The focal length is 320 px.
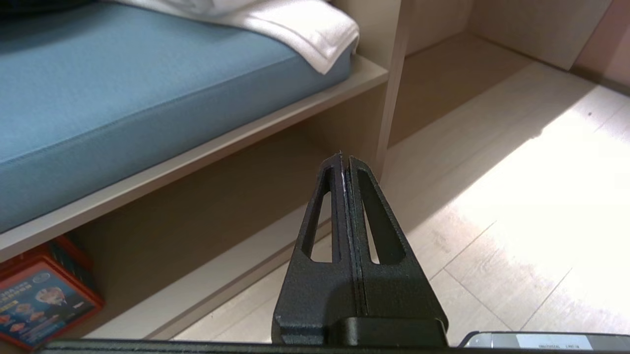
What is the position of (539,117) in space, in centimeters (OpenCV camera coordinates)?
(83.7, -22.9, 119.2)

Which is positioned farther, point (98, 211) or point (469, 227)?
point (469, 227)

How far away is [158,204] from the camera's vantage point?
0.829 metres

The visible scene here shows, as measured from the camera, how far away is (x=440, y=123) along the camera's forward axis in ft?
3.831

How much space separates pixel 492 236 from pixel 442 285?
0.219 metres

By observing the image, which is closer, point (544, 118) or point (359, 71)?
point (359, 71)

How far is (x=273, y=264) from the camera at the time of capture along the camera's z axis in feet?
2.519

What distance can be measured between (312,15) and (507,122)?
0.971 metres

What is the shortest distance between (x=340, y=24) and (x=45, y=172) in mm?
446

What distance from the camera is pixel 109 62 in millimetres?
435

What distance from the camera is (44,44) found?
0.466 metres

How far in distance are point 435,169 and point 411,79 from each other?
52.3 centimetres

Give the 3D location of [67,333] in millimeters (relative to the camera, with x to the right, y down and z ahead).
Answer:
(-483, 300, 614)

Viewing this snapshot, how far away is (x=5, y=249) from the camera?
355 millimetres

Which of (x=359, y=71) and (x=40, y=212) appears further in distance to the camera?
(x=359, y=71)

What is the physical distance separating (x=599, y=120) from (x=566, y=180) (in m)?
0.401

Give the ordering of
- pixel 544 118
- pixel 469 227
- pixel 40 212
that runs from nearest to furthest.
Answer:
pixel 40 212
pixel 469 227
pixel 544 118

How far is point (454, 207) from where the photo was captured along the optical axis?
0.917 meters

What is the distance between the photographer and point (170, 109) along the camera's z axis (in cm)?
40.8

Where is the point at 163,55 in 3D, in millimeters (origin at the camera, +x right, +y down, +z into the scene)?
(-215, -173, 448)

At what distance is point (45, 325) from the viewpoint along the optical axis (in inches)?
22.92

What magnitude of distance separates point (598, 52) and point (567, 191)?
2.488 feet

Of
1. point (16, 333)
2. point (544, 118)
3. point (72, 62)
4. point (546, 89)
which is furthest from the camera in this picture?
point (546, 89)
